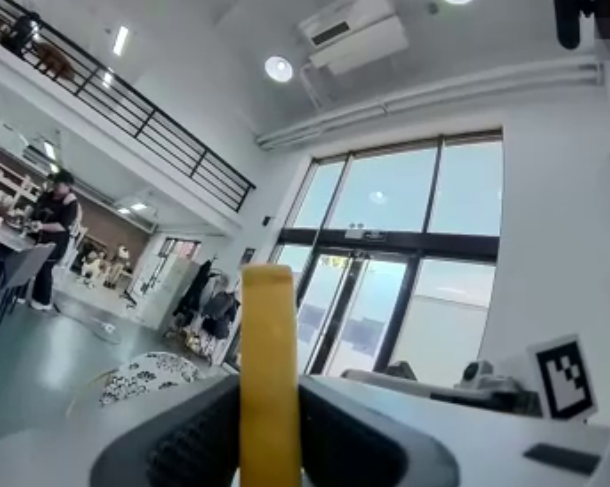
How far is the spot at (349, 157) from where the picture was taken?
465.8cm
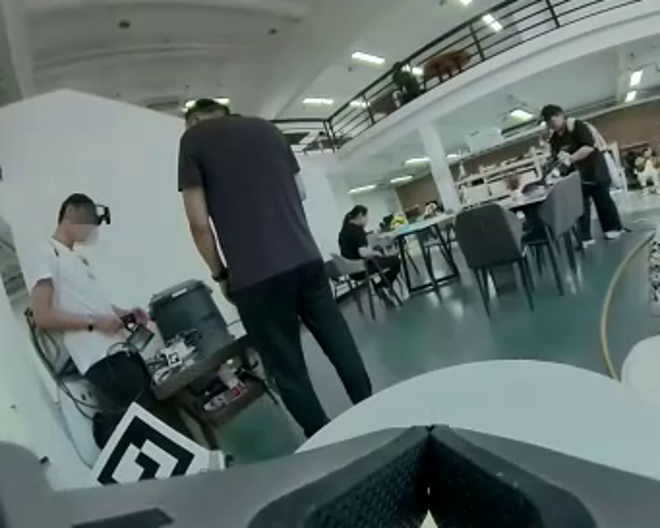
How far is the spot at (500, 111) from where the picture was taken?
418.6cm
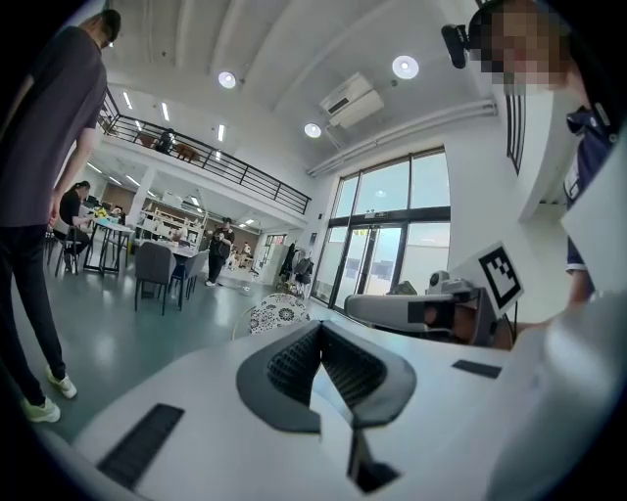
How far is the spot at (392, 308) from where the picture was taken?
12.8cm
